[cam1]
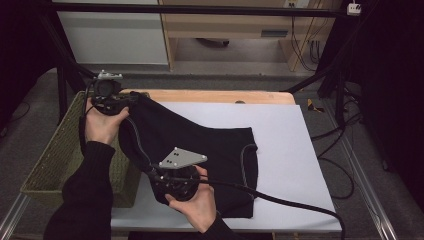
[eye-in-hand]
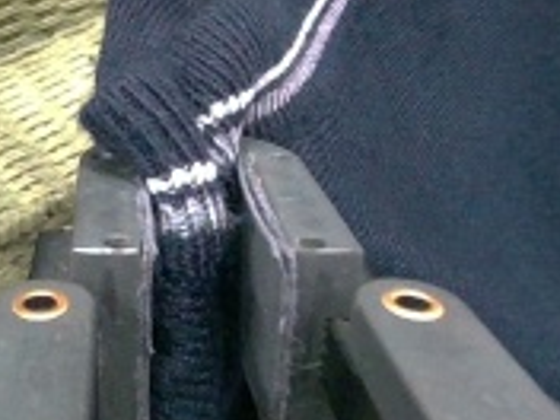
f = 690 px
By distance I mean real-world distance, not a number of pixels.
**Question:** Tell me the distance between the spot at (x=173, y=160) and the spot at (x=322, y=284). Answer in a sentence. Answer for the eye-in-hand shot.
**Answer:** The estimated distance from the spot at (x=322, y=284) to the spot at (x=173, y=160) is 0.030 meters.

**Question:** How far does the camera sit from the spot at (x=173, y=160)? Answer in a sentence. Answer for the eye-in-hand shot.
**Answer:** The distance from the camera to the spot at (x=173, y=160) is 0.099 meters.

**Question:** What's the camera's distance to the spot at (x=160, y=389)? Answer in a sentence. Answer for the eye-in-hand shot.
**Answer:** The spot at (x=160, y=389) lies at roughly 0.092 meters from the camera.

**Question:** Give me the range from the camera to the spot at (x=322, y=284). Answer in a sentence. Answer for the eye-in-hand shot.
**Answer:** Looking through the camera, the spot at (x=322, y=284) is about 0.082 meters away.

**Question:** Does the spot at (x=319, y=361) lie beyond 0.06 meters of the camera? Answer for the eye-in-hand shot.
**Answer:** yes

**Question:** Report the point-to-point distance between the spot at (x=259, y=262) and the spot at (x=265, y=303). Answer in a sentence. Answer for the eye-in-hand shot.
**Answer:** The real-world distance between the spot at (x=259, y=262) and the spot at (x=265, y=303) is approximately 0.005 meters.

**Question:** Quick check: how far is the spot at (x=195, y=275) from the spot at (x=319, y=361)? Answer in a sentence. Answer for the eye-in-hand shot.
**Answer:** The Euclidean distance from the spot at (x=195, y=275) to the spot at (x=319, y=361) measures 0.020 meters.

